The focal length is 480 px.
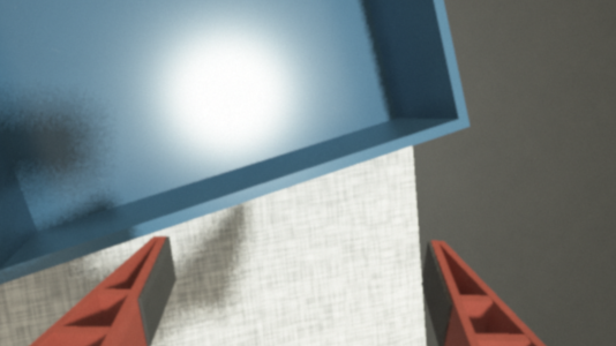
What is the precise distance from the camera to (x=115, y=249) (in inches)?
10.05

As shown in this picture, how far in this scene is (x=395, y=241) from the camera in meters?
0.305

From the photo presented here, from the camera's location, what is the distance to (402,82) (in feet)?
0.892

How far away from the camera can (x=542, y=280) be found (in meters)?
0.345

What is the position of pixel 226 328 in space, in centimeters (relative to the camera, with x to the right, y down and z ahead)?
(-4.6, 8.9, 27.8)

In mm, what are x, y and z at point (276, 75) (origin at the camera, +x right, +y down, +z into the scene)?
(-18, -54, 267)

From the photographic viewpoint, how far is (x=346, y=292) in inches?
11.76

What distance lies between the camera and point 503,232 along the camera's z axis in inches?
12.99

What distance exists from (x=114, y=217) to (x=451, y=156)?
0.205 meters

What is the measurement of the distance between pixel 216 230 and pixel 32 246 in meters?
0.091

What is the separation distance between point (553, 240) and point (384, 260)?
0.438 feet

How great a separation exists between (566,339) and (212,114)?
30.5 cm

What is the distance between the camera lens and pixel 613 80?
1.129ft

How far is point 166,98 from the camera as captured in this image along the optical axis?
0.251 meters

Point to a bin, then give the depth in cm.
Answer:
(174, 87), 25.2 cm
